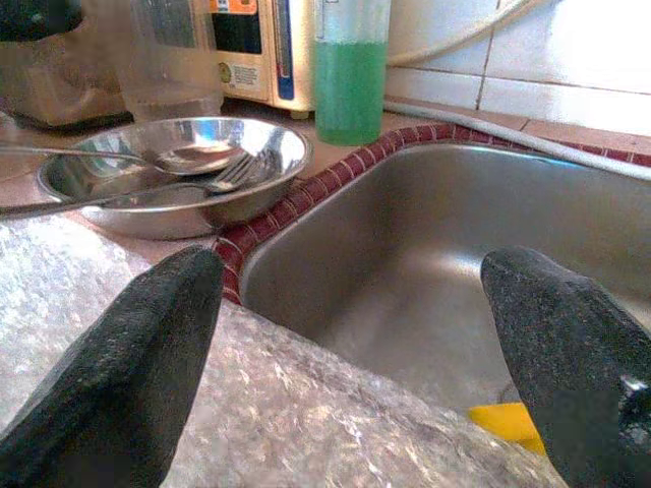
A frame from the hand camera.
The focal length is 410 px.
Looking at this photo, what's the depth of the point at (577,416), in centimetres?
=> In camera coordinates, the point at (577,416) has a depth of 6.8cm.
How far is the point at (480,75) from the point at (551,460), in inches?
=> The estimated distance from the point at (551,460) to the point at (480,75) is 17.5in.
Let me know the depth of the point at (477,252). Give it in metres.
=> Looking through the camera, the point at (477,252) is about 0.425m away.
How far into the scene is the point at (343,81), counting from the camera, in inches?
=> Measured from the camera, the point at (343,81) is 13.1in away.
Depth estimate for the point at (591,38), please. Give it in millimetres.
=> Along the camera's viewing axis, the point at (591,38) is 378mm out.
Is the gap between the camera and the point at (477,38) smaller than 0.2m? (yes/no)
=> No
